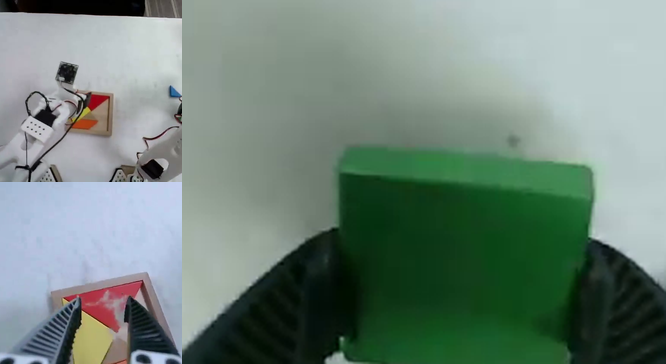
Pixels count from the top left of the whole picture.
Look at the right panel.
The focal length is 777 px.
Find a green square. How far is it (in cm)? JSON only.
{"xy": [464, 234], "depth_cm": 11.2}
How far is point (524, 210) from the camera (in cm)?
10.9
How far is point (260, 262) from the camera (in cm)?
14.2
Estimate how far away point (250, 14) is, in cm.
11.7
